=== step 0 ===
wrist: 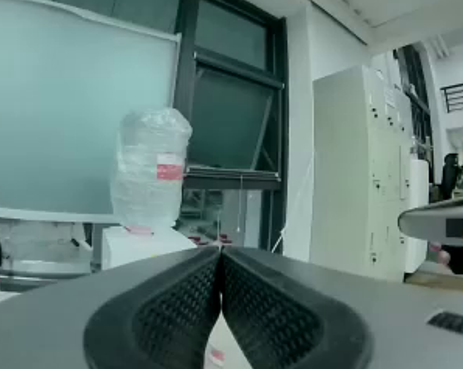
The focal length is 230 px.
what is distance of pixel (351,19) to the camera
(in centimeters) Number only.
197.3

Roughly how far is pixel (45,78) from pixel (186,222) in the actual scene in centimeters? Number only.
123.5

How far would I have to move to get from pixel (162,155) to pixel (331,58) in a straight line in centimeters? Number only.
184.9

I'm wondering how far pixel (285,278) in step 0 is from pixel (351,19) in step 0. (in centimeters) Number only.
288.1

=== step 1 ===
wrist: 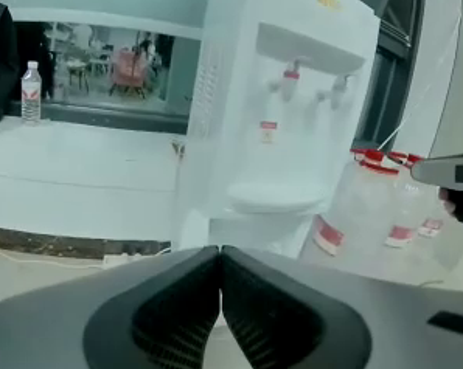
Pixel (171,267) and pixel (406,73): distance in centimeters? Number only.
166.8

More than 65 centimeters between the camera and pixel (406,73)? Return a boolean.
True

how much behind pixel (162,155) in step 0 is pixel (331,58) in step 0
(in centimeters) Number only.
103.1

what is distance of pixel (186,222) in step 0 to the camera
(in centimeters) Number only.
158.2

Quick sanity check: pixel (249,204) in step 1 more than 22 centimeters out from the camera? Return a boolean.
True

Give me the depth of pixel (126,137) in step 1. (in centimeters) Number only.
77.4

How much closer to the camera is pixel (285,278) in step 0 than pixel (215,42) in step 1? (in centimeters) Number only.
30.8

